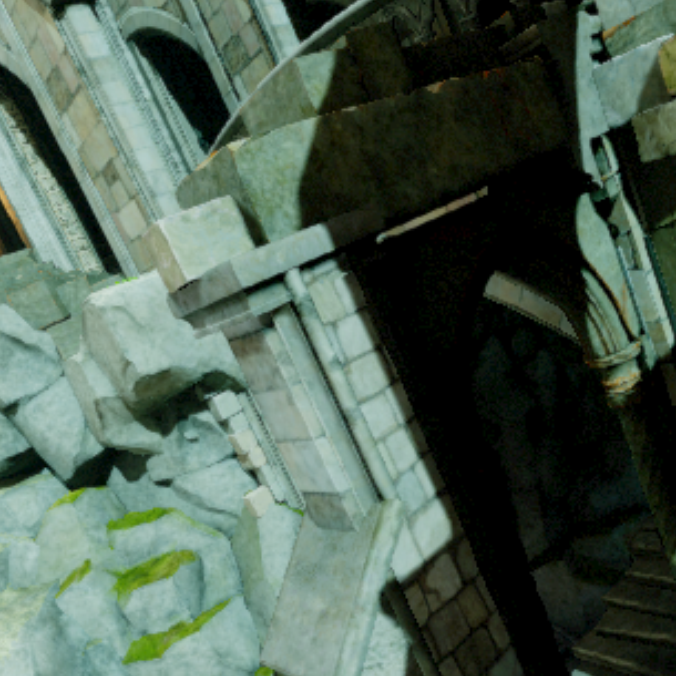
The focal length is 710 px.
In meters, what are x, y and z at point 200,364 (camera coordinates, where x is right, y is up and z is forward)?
(-2.53, -0.58, 13.55)

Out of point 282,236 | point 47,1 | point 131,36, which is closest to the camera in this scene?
point 282,236

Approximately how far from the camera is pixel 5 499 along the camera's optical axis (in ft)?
51.2

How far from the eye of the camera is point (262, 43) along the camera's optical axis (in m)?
16.5

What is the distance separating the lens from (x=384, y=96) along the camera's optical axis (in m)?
4.90

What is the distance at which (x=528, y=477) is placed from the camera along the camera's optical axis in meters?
17.0

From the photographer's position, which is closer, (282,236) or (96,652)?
(282,236)

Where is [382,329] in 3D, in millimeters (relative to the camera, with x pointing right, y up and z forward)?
(282, 32, 4321)

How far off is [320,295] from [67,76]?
40.5ft

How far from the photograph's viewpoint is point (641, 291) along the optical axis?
634 cm

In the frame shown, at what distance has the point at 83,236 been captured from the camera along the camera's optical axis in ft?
61.6

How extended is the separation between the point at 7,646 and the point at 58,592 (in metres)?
1.70

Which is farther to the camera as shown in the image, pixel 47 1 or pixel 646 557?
pixel 47 1

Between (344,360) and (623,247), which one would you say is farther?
(623,247)

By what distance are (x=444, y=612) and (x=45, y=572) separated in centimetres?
1330

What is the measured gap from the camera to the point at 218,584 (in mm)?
15073

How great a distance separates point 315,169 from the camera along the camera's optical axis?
4438 millimetres

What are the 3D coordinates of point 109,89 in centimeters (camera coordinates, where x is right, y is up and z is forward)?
(-408, 440, 1391)

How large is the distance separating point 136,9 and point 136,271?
804 cm

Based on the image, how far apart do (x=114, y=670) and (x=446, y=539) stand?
12.5 metres

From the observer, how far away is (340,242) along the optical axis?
418 centimetres

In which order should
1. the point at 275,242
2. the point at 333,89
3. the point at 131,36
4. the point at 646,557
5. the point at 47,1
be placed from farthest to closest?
the point at 131,36 > the point at 47,1 > the point at 646,557 > the point at 333,89 > the point at 275,242

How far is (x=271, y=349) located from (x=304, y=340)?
0.20m
